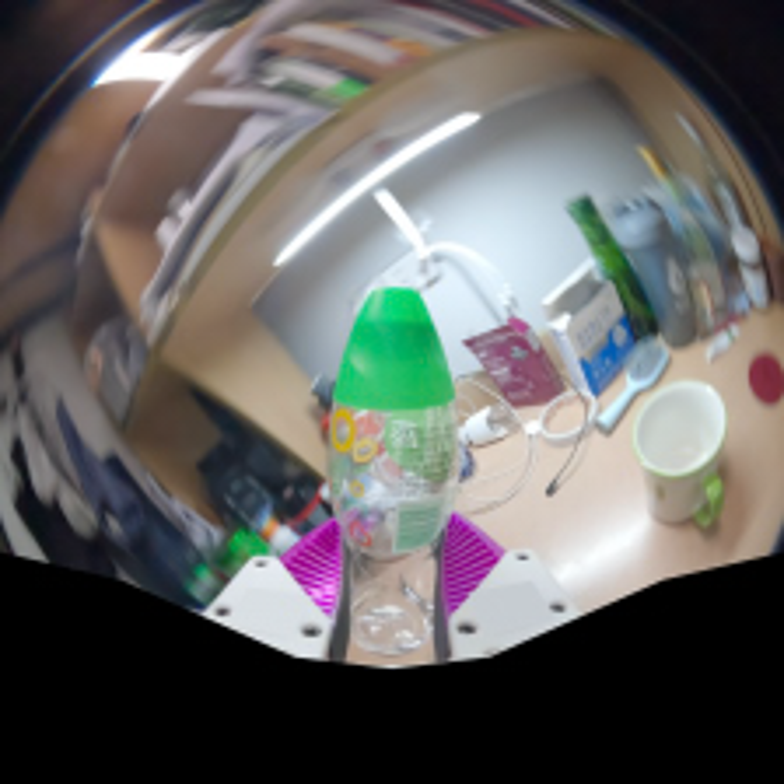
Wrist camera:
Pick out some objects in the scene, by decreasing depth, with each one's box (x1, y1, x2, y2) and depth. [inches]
1. maroon packet: [462, 318, 564, 406], 17.0 in
2. white cable: [458, 378, 536, 514], 14.9 in
3. blue and white box: [550, 276, 634, 396], 13.8 in
4. green bottle: [567, 196, 658, 340], 12.5 in

